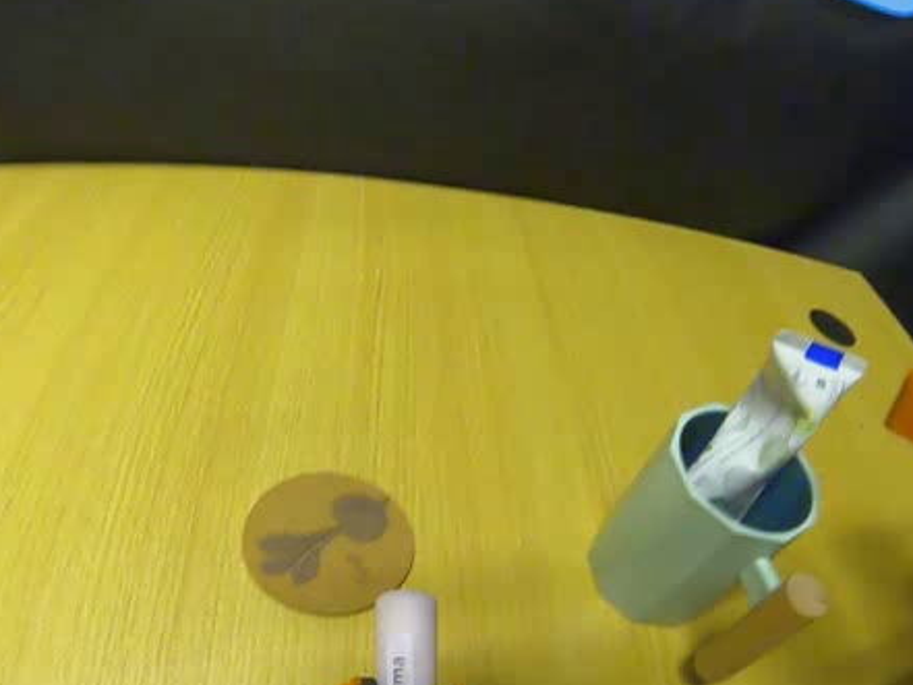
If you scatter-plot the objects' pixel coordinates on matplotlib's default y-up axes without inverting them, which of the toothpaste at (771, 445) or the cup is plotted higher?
The cup.
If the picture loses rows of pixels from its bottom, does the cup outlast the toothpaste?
No.
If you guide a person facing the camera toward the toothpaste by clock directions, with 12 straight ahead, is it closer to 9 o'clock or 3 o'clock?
9 o'clock.
